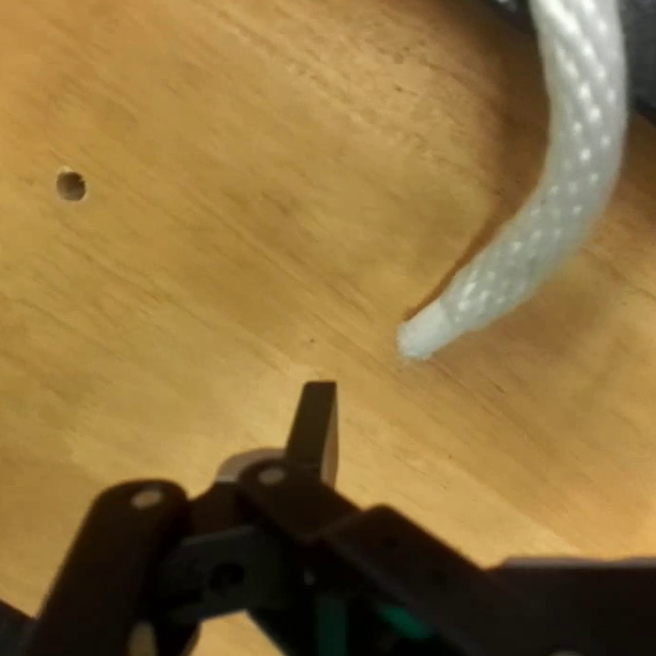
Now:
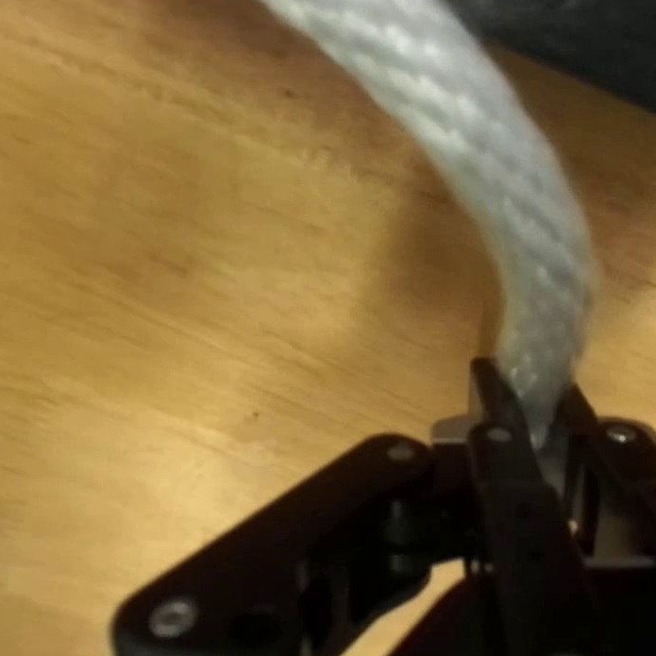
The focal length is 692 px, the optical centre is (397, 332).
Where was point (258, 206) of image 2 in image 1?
[355, 170]
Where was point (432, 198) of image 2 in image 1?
[489, 190]
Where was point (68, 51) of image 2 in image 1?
[244, 28]
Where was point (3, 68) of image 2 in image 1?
[194, 31]
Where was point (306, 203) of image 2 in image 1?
[392, 175]
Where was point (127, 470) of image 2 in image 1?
[198, 368]
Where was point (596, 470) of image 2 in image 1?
on the gripper
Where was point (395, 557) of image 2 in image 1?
on the gripper
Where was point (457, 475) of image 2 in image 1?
on the gripper
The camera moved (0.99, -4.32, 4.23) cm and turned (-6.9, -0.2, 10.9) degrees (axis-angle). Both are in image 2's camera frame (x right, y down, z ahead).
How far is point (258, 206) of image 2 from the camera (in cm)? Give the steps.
In image 1: (355, 170)
Lens distortion: small
Corrected for the turn = (355, 170) rotated by (6.9, 0.2, -10.9) degrees = (317, 91)
Parallax in y = 91 - 206 = -115 px
Pixels from centre = 91 - 332 = -241 px
Depth = (focal length * move down - pixels from centre * move ahead) / parallax = (692 * (-4.32) - (-241) * 4.23) / (-115) = (-2989.44 - (-1019.43)) / (-115) = -1970.01 / (-115) = 17.1 cm
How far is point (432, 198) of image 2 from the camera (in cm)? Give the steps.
In image 1: (489, 190)
Lens distortion: small
Corrected for the turn = (489, 190) rotated by (6.9, 0.2, -10.9) degrees = (457, 85)
Parallax in y = 85 - 198 = -113 px
Pixels from centre = 85 - 332 = -247 px
Depth = (focal length * move down - pixels from centre * move ahead) / parallax = (692 * (-4.32) - (-247) * 4.23) / (-113) = (-2989.44 - (-1044.81)) / (-113) = -1944.63 / (-113) = 17.2 cm
